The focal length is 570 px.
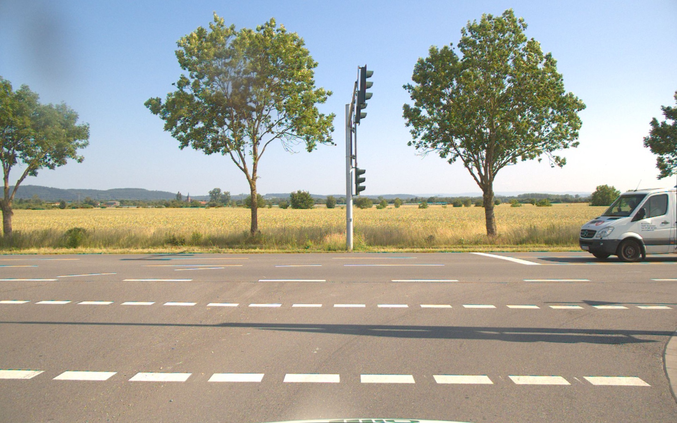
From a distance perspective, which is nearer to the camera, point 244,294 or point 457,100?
point 244,294

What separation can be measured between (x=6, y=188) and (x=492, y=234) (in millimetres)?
28602

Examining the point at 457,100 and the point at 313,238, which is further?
the point at 457,100

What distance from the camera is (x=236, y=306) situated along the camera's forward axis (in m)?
9.03

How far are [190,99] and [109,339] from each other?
88.6ft

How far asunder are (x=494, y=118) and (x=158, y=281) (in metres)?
24.1

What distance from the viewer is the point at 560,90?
32.2 meters

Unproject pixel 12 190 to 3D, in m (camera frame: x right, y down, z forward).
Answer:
(-19.61, -1.01, 33.63)

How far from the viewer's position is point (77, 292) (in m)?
10.7

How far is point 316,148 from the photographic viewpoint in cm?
3489

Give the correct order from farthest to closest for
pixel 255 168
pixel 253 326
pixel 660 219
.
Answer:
1. pixel 255 168
2. pixel 660 219
3. pixel 253 326

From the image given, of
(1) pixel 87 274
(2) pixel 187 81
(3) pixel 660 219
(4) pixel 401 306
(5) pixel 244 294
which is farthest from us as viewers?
(2) pixel 187 81

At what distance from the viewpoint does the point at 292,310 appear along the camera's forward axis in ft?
28.9

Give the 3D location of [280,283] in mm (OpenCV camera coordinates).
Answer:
(-1352, 1527, 12097)

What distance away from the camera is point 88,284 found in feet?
39.1

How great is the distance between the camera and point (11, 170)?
33.3 m

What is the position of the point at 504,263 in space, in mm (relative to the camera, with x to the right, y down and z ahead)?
(4790, 1591, 17043)

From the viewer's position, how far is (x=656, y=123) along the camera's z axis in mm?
35126

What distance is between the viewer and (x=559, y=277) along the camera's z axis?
13.4 m

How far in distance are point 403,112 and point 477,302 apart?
26837 mm

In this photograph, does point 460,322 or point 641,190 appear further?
point 641,190

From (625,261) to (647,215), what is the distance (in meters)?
1.54

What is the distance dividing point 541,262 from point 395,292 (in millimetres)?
8369
